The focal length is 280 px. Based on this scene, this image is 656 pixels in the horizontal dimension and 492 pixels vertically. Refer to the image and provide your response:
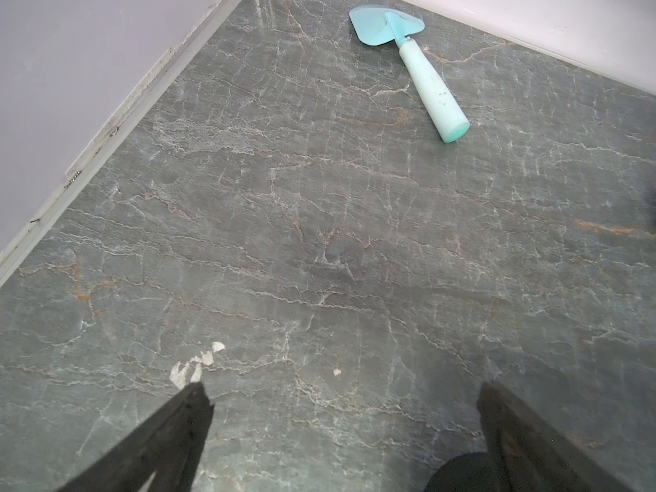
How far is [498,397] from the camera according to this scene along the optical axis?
8.4cm

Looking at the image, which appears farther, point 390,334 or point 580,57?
point 580,57

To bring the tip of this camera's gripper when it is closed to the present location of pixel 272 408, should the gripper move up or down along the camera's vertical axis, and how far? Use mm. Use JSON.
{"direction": "down", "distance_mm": 54}

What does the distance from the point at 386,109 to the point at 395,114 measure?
0.42 inches

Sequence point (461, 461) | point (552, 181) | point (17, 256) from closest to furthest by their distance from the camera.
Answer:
point (461, 461) < point (17, 256) < point (552, 181)

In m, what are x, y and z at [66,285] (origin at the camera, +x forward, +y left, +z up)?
(0.213, 0.194, -0.027)

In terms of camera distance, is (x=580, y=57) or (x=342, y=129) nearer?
(x=342, y=129)

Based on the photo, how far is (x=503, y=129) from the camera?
0.271 metres

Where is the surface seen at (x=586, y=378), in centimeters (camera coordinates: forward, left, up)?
(20.0, -19.3, -9.3)

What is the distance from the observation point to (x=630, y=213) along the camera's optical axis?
246 millimetres

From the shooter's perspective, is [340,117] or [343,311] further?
[340,117]

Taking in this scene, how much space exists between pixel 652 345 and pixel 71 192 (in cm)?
48.3

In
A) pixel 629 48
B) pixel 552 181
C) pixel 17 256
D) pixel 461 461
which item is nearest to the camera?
pixel 461 461

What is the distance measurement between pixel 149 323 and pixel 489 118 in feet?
1.144

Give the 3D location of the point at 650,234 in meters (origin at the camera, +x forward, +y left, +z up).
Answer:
(0.239, -0.293, 0.010)

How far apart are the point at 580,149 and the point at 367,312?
0.881ft

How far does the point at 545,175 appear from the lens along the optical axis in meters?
0.256

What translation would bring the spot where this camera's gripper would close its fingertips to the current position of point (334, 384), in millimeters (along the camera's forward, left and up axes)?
(100, -1, -42)

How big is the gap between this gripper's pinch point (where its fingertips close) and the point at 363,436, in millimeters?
116

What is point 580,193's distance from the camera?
0.251 metres

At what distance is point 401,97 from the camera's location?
280 millimetres

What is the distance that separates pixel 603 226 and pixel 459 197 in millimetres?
132

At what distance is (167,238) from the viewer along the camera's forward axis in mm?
226

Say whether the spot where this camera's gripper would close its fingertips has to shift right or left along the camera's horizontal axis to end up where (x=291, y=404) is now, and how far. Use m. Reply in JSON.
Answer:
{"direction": "left", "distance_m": 0.028}

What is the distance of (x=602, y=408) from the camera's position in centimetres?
19.4

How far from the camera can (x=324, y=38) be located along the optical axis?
0.302m

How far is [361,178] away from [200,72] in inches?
7.65
